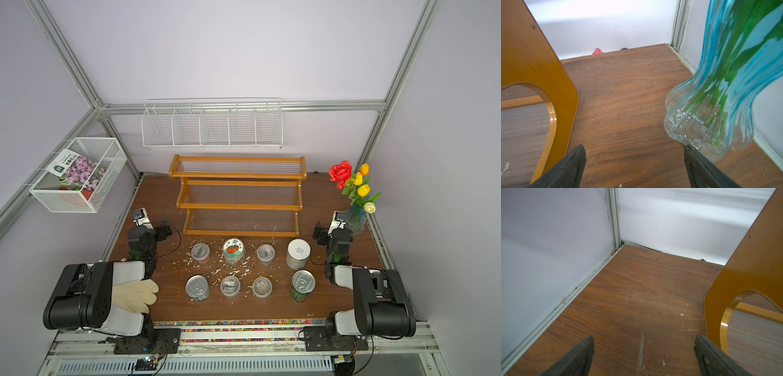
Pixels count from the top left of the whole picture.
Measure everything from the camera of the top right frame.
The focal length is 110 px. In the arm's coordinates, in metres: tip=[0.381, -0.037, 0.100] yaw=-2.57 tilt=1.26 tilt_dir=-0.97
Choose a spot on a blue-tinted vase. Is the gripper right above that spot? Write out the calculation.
Blue-tinted vase: at (726, 101)
Where the gripper would land: (638, 173)
Gap right in the picture ≈ 0.102 m
Gap up in the picture ≈ 0.044 m
Picture right, in the arm's axes = (cos(yaw), sin(yaw)) = (cos(-2.57), sin(-2.57)) = (-0.841, -0.541)
Picture up, in the arm's axes = (-sin(yaw), cos(yaw)) = (0.541, -0.841)
Move = gap right · picture right + gap up · picture up = 0.102 · (-0.841, -0.541) + 0.044 · (0.541, -0.841) = (-0.062, -0.092) m
Goal = tip + move = (0.381, -0.037) + (-0.062, -0.092) = (0.319, -0.129) m
Length of the move = √((-0.062)² + (-0.092)²) = 0.111 m
Lined up (within 0.02 m)? 0.111 ≥ 0.02, so no
